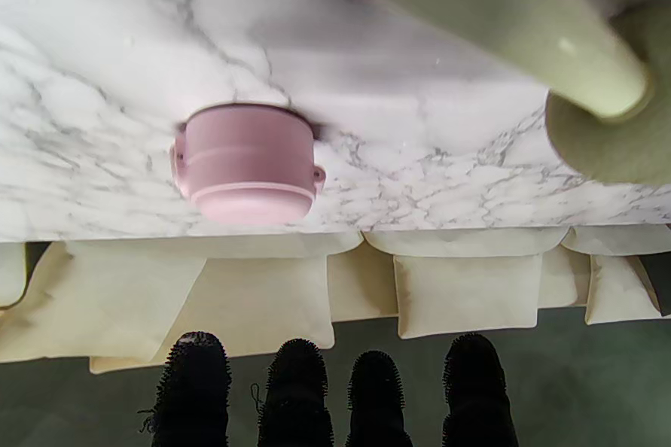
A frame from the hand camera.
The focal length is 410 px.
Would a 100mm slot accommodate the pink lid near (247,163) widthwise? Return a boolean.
true
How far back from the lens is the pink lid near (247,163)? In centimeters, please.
18.7
